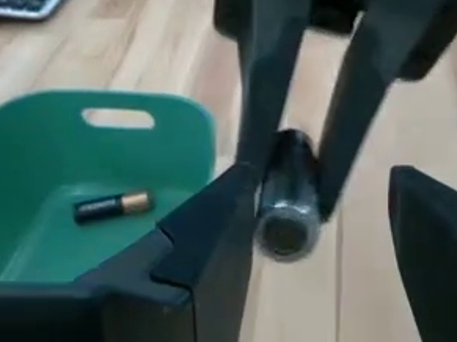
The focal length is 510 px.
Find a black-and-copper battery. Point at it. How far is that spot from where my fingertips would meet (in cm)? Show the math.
Where the fingertips would meet: at (326, 192), depth ≈ 11.0 cm
Black-and-copper battery: at (129, 203), depth ≈ 32.9 cm
Ahead = object depth − fingertip depth = 32.9 − 11.0 = 21.9 cm
Right of the fingertips ≈ -10.7 cm
Down from the fingertips ≈ 4.5 cm
Straight-line distance = √(ahead² + right² + down²) = √(21.9² + (-10.7)² + 4.5²) = 24.8 cm
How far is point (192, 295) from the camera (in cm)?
5.7
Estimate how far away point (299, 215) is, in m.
0.105
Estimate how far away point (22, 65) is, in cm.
48.0
